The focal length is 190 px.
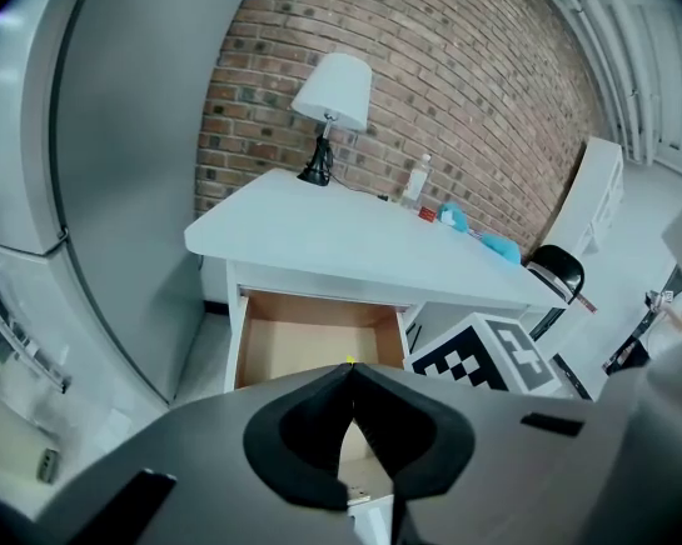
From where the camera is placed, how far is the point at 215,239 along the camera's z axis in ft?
0.51

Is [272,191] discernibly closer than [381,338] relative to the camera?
Yes

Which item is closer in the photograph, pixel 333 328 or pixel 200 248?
pixel 200 248

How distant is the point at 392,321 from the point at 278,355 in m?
0.23

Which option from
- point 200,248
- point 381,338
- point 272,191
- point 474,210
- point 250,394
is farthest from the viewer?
point 474,210

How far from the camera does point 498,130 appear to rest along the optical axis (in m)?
0.60

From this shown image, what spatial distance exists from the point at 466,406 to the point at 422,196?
87.3 cm

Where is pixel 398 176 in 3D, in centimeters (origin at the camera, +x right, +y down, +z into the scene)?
(23.1, -39.0, 70.4)

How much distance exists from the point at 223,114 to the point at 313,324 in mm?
731

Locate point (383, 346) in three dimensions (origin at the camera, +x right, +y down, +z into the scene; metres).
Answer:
(0.091, 0.162, 0.389)

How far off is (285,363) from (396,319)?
23.0 centimetres

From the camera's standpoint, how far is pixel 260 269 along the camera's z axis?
0.23 meters

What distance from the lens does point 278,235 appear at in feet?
0.65

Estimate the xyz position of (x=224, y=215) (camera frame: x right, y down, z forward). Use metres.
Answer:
(-0.135, -0.066, 0.197)

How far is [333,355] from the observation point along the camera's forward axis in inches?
14.70

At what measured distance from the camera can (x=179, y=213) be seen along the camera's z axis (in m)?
0.49

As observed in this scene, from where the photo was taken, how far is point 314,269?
177 mm

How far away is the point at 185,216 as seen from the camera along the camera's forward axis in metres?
0.54

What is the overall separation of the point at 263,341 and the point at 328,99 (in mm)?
554

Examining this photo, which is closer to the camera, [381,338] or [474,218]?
[381,338]

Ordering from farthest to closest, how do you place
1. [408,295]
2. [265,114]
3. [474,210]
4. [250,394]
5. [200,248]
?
1. [474,210]
2. [265,114]
3. [408,295]
4. [200,248]
5. [250,394]

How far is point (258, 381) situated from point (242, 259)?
261mm

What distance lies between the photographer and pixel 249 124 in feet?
1.69
